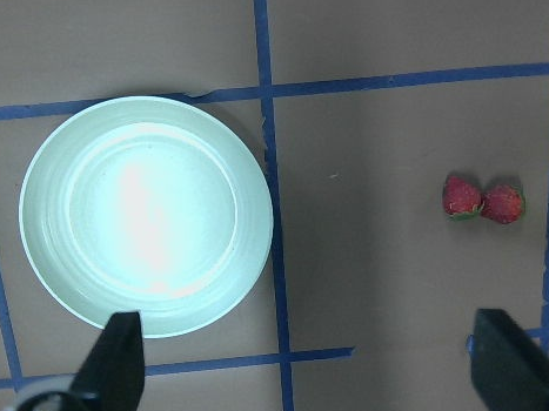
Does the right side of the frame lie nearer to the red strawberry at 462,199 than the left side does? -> Yes
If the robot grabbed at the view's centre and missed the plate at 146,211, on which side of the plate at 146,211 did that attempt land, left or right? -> Right
